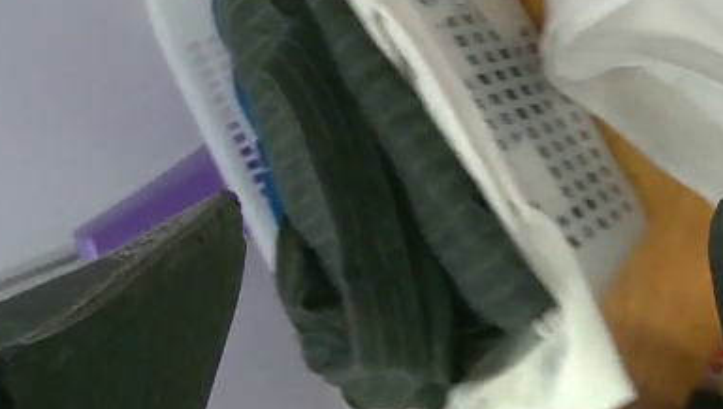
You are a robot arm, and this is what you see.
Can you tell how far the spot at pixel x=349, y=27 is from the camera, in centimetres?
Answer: about 32.7 cm
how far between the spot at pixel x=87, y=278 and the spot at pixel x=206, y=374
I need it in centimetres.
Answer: about 3.4 cm
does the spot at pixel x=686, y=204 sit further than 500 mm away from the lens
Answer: no
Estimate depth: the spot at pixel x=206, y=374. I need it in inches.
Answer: about 5.4 in
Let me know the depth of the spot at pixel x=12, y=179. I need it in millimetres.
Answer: about 633 mm
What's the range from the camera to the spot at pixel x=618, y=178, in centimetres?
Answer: about 40.2 cm
